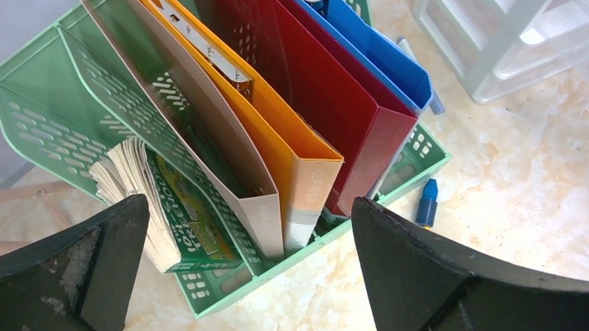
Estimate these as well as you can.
Q: If the hand keeps moving straight where it points, how far until the fingertips are level with the green file rack at (x=36, y=119) in centimetres? Round it.
A: The remaining forward travel before the fingers are even with the green file rack at (x=36, y=119) is 17 centimeters.
Q: Which way should the end effector shift to line up with the green file rack at (x=36, y=119), left or right?
A: To bring the tool in line with the green file rack at (x=36, y=119), nudge it left.
